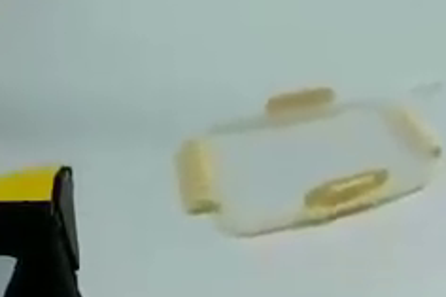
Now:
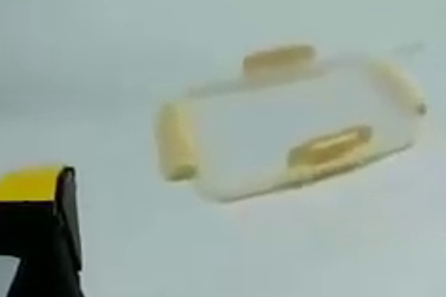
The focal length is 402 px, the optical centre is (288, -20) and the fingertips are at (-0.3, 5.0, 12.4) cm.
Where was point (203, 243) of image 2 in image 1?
[220, 273]
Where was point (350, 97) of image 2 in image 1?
[367, 141]
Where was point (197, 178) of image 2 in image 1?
[217, 213]
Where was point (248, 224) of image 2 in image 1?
[265, 259]
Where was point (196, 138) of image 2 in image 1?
[217, 174]
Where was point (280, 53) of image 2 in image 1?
[303, 96]
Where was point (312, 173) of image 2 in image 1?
[329, 212]
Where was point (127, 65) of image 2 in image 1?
[151, 99]
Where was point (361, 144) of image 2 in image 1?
[377, 187]
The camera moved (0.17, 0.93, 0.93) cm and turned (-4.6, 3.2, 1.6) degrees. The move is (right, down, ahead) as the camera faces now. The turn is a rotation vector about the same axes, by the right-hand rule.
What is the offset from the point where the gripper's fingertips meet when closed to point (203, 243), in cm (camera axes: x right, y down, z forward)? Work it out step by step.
Same point in image 1: (220, 273)
Lens distortion: too large to triangulate
Depth by eye ≈ 19.5 cm
Right of the camera ≈ -5.0 cm
Down from the camera ≈ 15.3 cm
Offset = (right, down, depth) - fingertips = (-5.0, 15.3, 19.5) - (-0.3, 5.0, 12.4) = (-4.7, 10.3, 7.1) cm
Between the fingers? no
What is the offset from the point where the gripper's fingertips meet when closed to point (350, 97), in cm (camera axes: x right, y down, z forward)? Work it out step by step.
Same point in image 1: (367, 141)
Lens distortion: too large to triangulate
Depth by eye ≈ 31.8 cm
Right of the camera ≈ 5.1 cm
Down from the camera ≈ 9.6 cm
Offset = (right, down, depth) - fingertips = (5.1, 9.6, 31.8) - (-0.3, 5.0, 12.4) = (5.4, 4.6, 19.4) cm
Between the fingers? no
